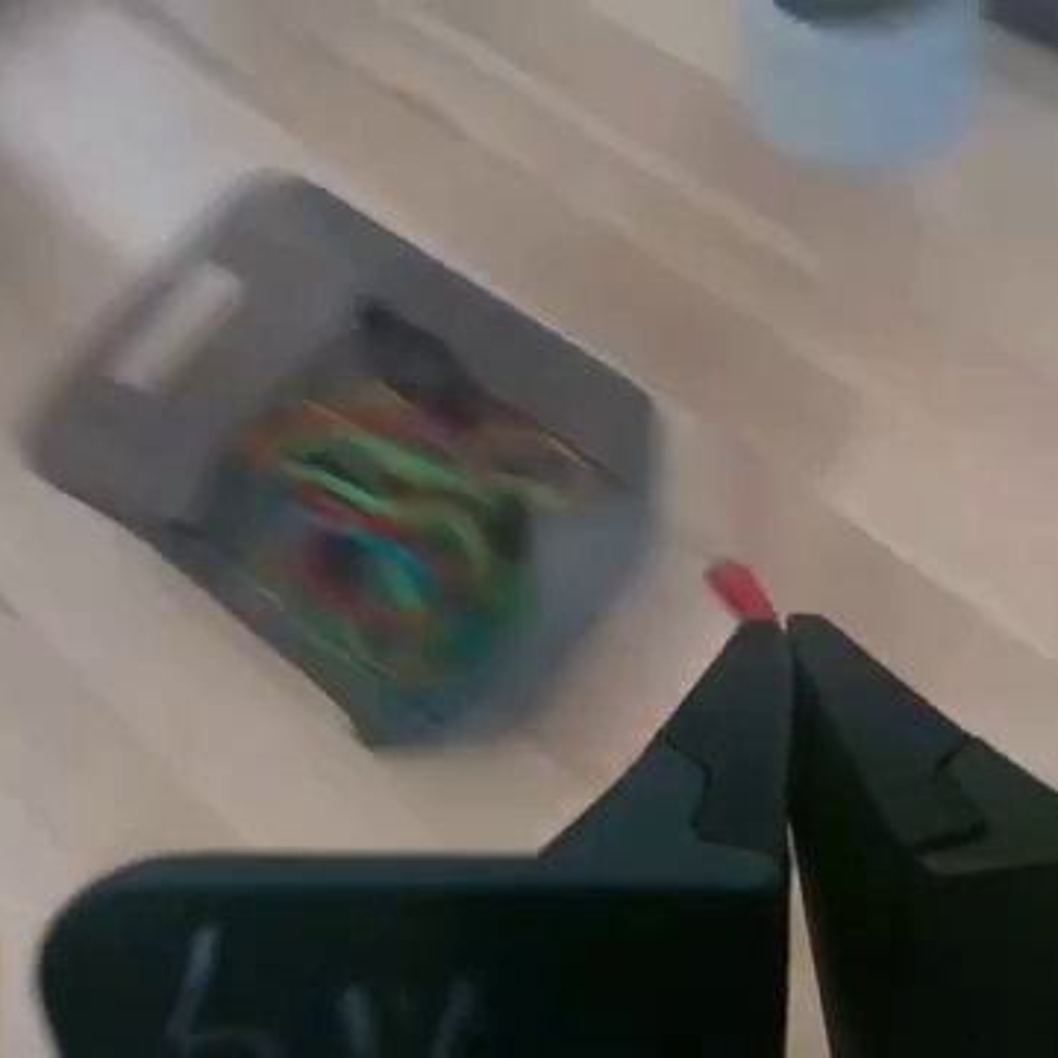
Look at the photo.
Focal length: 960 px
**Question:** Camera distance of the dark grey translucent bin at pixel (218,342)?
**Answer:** 14.5 inches.

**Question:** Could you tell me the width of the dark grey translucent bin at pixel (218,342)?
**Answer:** 8.0 inches.

